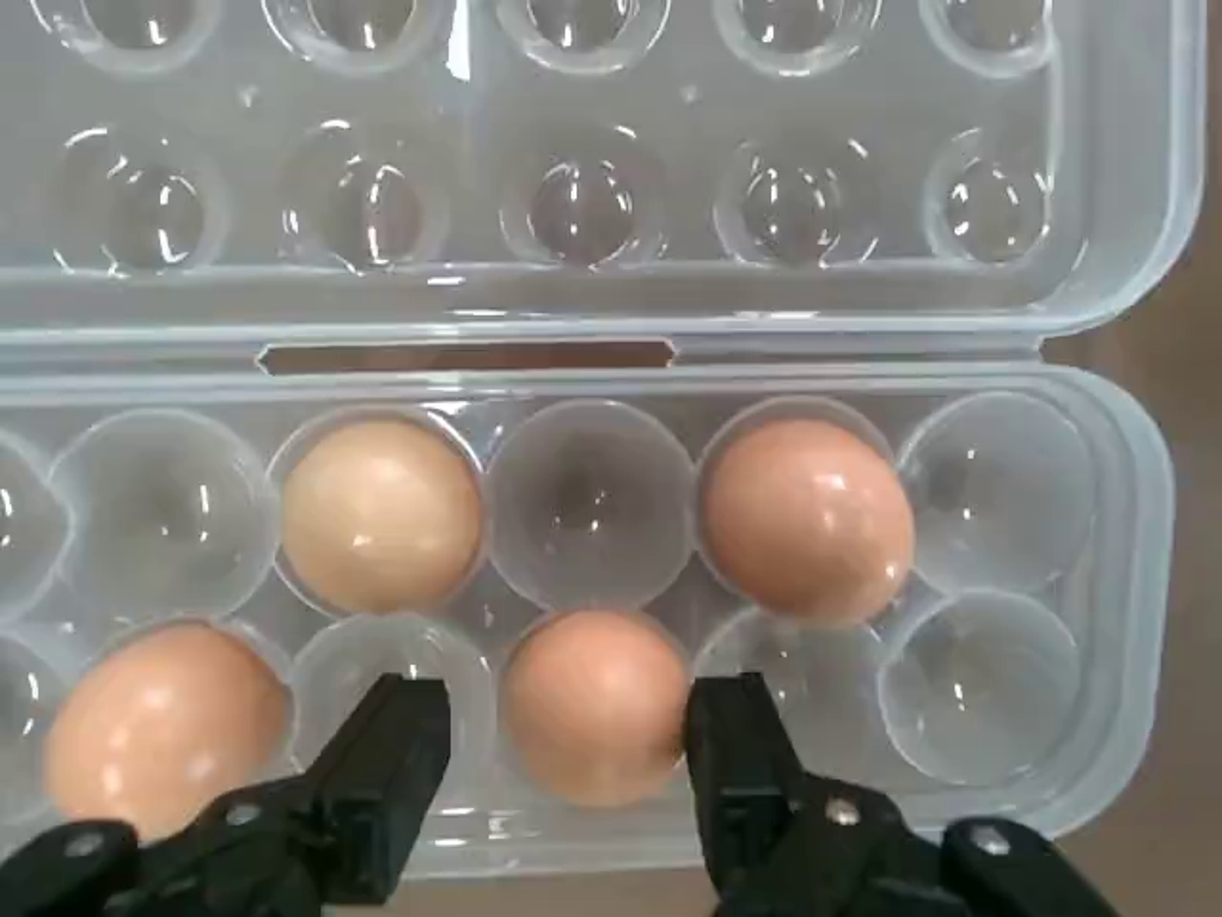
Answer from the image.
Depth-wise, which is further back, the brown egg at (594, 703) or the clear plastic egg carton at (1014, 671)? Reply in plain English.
Farther: the clear plastic egg carton
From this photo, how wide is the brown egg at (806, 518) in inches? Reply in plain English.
Around 1.8 inches, I'd say.
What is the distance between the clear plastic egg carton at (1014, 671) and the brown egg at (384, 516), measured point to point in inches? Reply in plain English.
I get 6.1 inches.
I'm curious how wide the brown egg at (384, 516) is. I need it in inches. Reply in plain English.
Looks like 1.6 inches.
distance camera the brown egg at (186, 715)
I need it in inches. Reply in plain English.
Roughly 5.9 inches.
